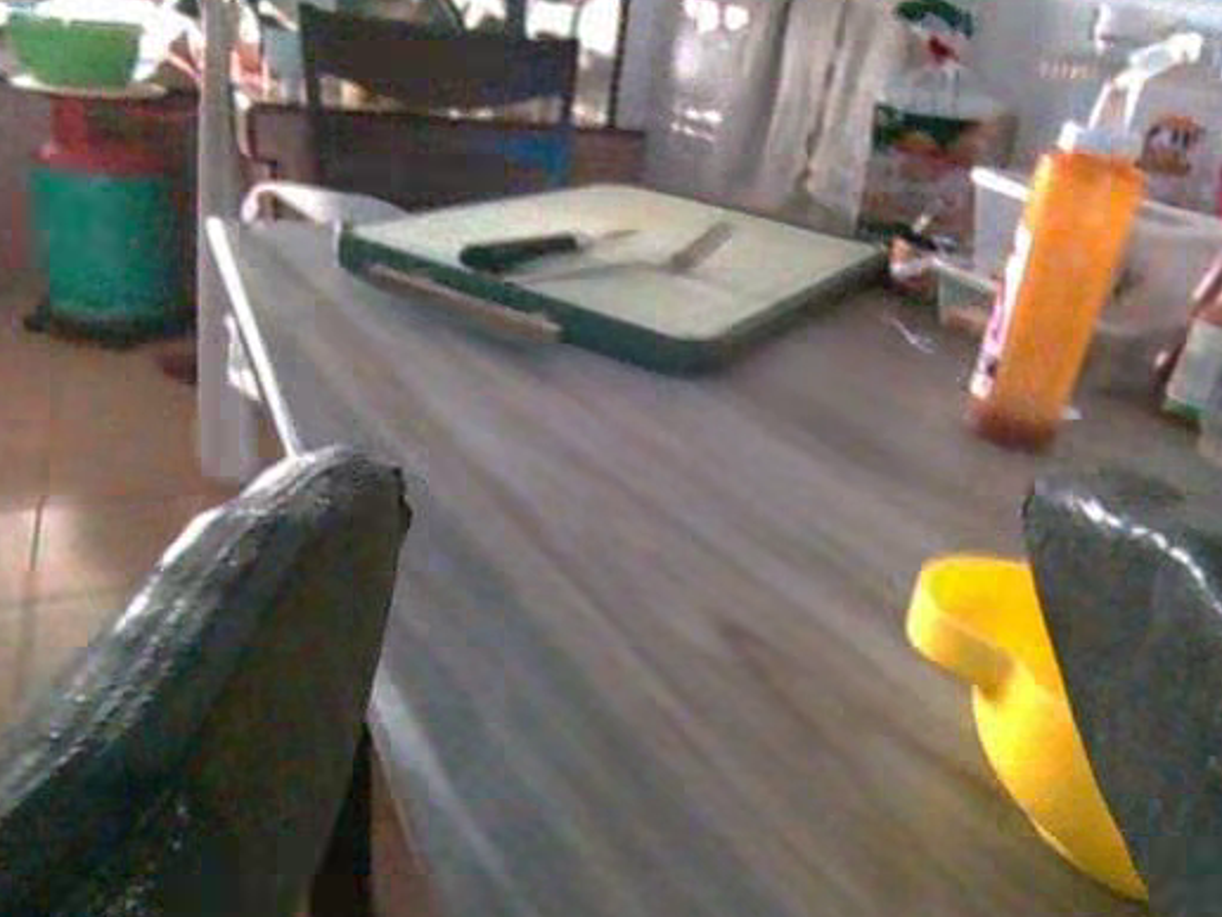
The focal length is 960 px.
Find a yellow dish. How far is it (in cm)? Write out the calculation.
Position in the image: (974, 610)
Opposite edges: (952, 556), (1057, 849)
Span in the image = √((1057 − 952)² + (849 − 556)²) = 311 px
True span ≈ 7.6 cm
Distance = focal length × true span ÷ span in the image = 960 × 7.6 ÷ 311 = 23.5 cm
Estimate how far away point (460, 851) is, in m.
0.225
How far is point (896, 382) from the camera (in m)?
0.579
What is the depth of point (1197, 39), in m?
0.680
